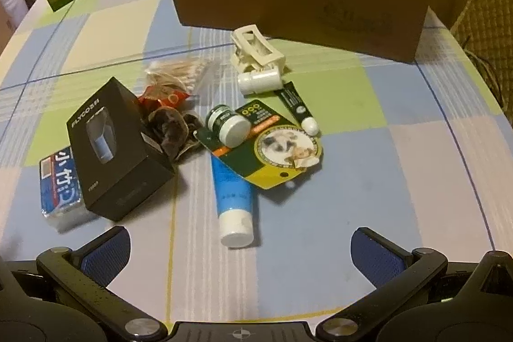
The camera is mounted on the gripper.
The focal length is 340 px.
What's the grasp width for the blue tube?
30 mm

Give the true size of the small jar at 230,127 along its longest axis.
43 mm

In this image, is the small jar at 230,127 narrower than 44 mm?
Yes

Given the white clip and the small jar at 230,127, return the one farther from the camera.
The white clip

